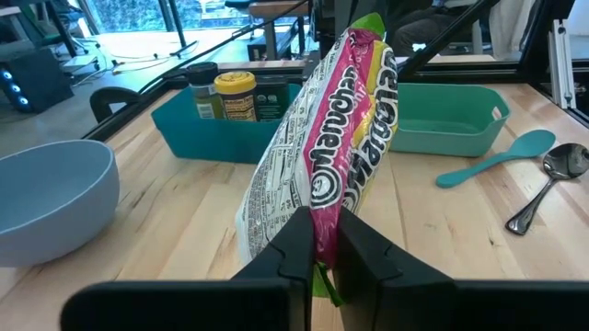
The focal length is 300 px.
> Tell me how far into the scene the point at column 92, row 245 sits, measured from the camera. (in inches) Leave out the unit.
11.9
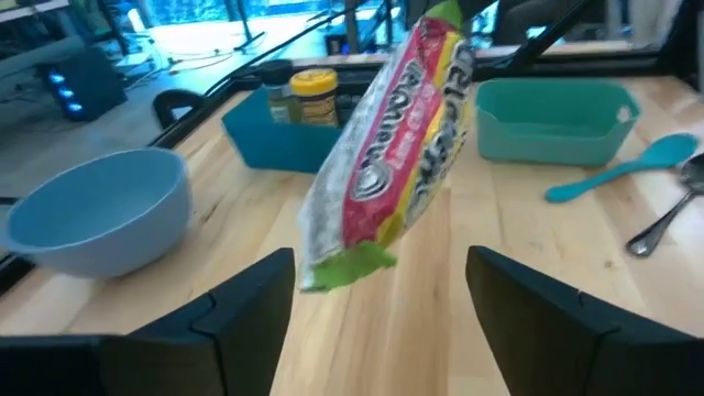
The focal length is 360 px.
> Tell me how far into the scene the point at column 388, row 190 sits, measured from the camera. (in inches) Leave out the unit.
5.4
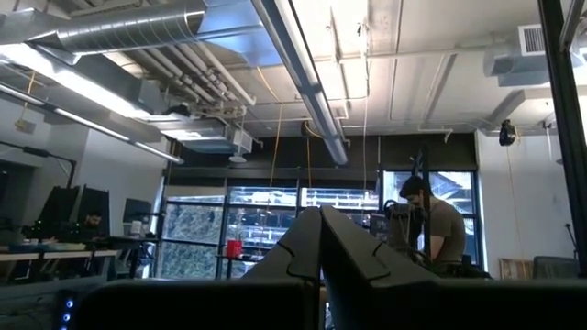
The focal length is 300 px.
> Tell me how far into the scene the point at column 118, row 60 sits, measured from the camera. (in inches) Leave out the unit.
135.3
